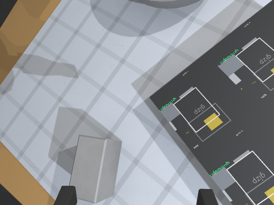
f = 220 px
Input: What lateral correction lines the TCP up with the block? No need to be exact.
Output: 4 cm to the left
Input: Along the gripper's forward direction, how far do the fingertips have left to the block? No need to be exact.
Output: 9 cm
